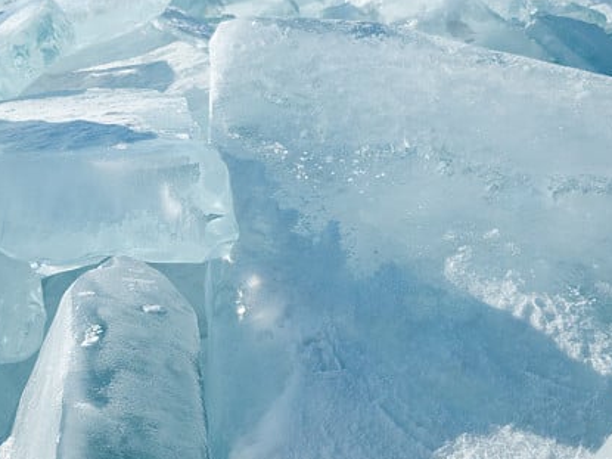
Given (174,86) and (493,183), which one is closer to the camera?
(493,183)

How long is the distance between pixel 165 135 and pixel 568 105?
0.76m

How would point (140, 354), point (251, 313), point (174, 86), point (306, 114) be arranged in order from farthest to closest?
point (174, 86)
point (306, 114)
point (251, 313)
point (140, 354)

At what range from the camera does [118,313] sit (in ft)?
3.20

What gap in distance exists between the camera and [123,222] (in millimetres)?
1274

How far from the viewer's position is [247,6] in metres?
4.88

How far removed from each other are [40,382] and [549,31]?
11.6ft

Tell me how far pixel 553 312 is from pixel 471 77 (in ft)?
1.85

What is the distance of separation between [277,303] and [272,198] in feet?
0.73

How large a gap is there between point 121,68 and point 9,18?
1.69ft

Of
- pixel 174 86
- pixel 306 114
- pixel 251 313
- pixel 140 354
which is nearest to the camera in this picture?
pixel 140 354

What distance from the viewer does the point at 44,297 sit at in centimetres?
137

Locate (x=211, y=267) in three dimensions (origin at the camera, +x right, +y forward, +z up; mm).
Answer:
(-154, 1249, -62)

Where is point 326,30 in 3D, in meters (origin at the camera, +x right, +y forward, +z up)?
(0.04, 1.59, 0.42)

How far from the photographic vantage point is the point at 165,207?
1260mm

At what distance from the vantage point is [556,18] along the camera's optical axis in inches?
157

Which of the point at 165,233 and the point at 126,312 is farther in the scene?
the point at 165,233

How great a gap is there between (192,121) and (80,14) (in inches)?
46.1

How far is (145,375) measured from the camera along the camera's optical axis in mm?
891

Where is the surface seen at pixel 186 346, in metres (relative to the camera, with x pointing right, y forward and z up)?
(-0.16, 1.02, -0.15)

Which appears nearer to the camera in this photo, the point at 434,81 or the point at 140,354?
the point at 140,354

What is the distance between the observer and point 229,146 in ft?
4.41

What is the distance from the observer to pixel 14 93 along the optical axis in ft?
7.59
